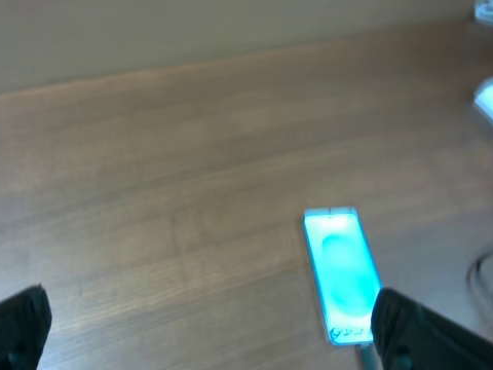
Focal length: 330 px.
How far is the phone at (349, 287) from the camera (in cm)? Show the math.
Physical size: about 15.3 cm
Opposite edges: (332, 209), (361, 342)
Size in pixels = sqrt((361 - 332)^2 + (342 - 209)^2) = 136 px
Distance = focal length * physical size / size in pixels = 330 * 15.3 / 136 = 37.1 cm
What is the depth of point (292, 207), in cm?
41.7
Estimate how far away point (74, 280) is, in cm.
35.5
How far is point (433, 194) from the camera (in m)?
0.44
